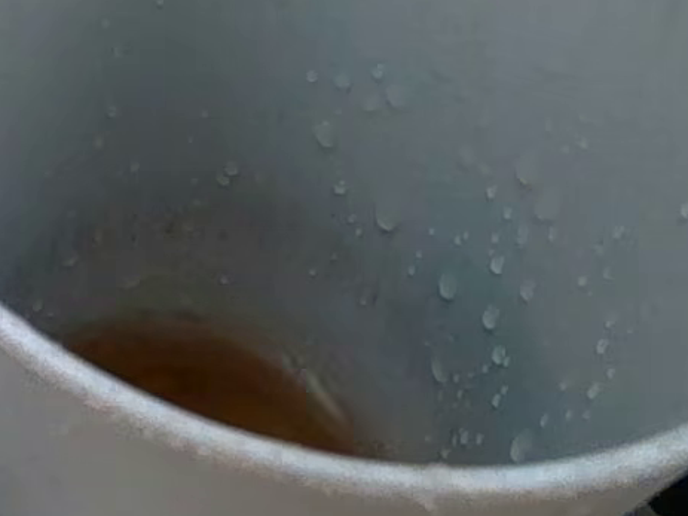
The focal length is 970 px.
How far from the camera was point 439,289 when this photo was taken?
120mm

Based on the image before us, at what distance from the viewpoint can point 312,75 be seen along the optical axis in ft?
0.376

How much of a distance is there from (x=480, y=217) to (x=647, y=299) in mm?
25

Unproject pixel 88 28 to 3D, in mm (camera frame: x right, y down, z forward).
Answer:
(-28, -25, 103)

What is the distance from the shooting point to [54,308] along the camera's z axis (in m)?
0.130

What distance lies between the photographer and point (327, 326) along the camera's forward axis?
0.136 meters

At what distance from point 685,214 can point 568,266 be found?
1.7 cm

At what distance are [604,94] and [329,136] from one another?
1.37 inches

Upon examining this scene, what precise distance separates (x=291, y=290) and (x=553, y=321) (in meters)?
0.043

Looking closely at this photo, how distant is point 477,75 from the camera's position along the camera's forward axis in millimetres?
105

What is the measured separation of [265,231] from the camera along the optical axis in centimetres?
13.2

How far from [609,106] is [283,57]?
0.122 feet

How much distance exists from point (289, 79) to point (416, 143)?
0.65 inches

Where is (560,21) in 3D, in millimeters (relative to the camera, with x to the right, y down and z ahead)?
(19, -22, 96)

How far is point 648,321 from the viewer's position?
8.9cm

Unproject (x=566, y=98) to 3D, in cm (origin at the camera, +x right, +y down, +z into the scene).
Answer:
(2.0, -1.5, 9.8)

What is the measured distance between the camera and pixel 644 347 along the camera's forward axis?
89mm

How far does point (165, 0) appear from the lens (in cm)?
10.6
